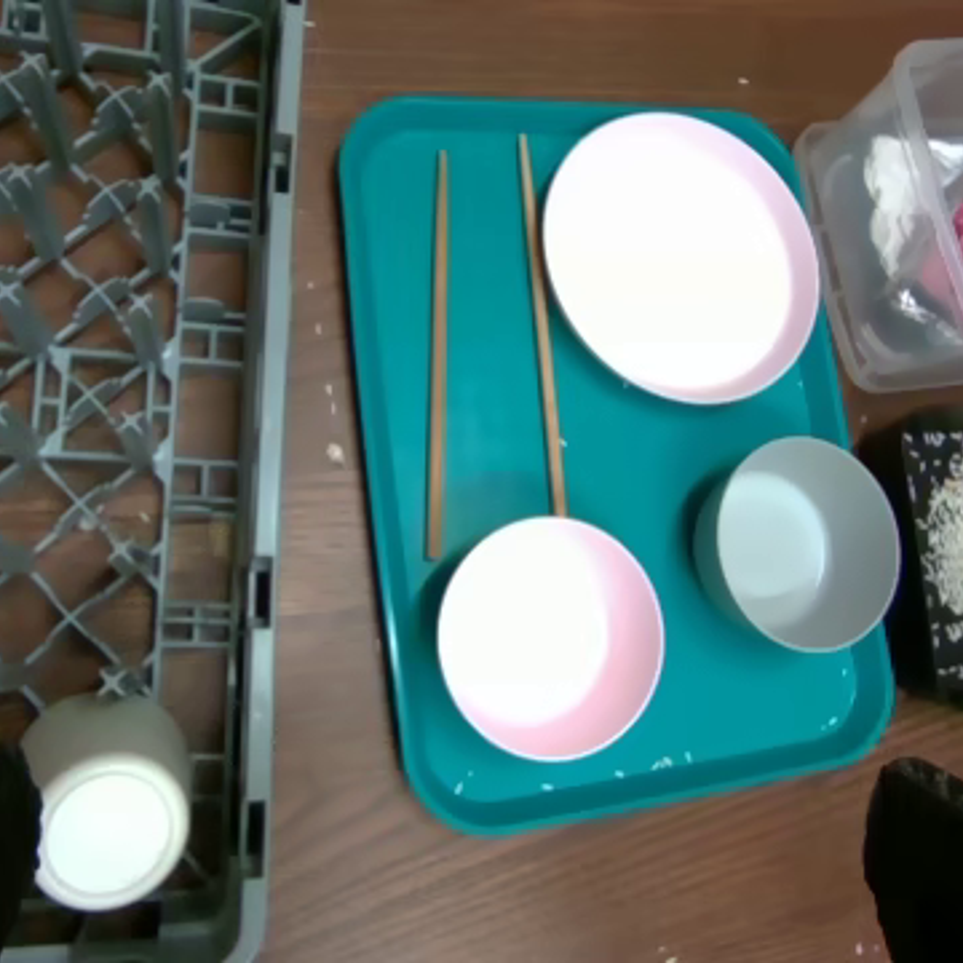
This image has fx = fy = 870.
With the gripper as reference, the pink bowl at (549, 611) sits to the right.
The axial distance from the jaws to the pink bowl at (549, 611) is 0.31 m.
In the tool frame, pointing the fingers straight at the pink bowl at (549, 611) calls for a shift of 0.05 m right and 0.19 m down.
